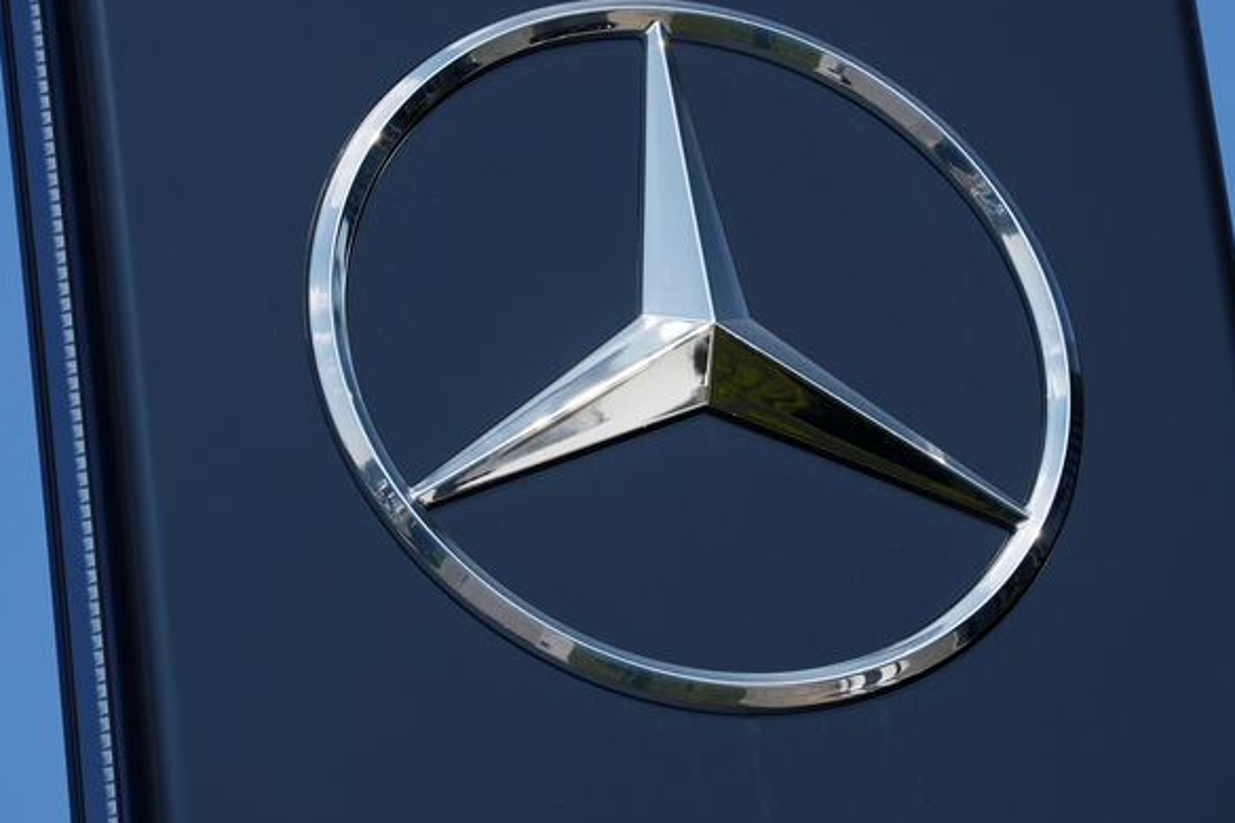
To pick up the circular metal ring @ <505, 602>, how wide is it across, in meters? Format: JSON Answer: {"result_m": 0.97}
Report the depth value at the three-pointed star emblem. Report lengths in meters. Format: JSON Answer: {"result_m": 3.32}
